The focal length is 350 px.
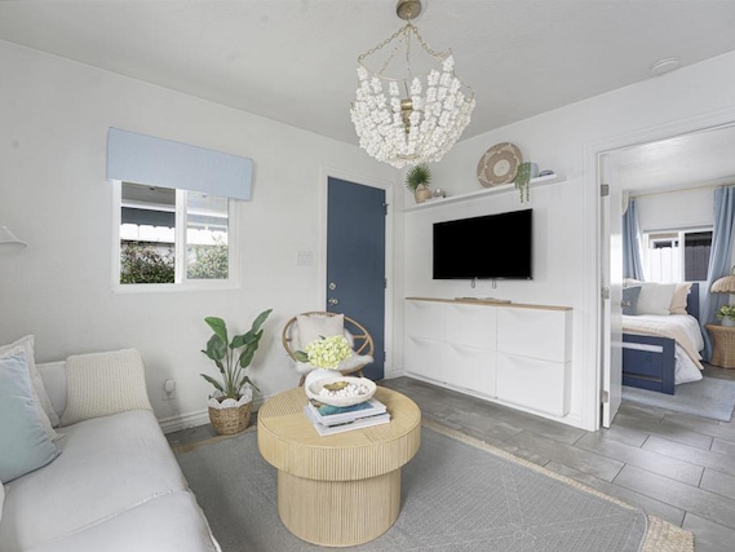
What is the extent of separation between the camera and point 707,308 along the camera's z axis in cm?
497

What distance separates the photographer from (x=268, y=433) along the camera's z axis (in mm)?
1506

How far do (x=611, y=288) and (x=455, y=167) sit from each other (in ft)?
6.13

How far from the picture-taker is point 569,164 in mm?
2950

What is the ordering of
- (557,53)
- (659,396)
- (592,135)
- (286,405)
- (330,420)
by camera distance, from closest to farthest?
1. (330,420)
2. (286,405)
3. (557,53)
4. (592,135)
5. (659,396)

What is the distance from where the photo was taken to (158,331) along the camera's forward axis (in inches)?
100

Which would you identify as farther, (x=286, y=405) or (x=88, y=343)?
(x=88, y=343)

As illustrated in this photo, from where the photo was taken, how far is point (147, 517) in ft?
3.39

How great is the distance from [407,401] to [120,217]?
2352 millimetres

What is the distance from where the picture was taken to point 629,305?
16.3 ft

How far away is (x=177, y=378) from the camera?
2637 millimetres

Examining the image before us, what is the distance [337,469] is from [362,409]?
30 cm

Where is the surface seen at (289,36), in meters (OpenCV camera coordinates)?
(-0.46, -1.41, 2.03)

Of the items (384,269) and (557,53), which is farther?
(384,269)

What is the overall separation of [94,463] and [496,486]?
1.94m

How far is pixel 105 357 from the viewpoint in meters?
1.95

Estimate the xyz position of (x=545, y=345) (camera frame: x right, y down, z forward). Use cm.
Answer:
(145, 57, 289)

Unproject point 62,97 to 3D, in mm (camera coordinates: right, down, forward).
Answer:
(-1996, -1165, 2193)

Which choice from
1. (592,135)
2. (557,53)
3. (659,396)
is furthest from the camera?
(659,396)

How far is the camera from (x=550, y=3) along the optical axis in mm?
1812

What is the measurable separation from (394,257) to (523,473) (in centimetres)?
250

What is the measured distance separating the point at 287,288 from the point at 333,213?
3.01ft

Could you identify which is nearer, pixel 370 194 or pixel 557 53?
pixel 557 53
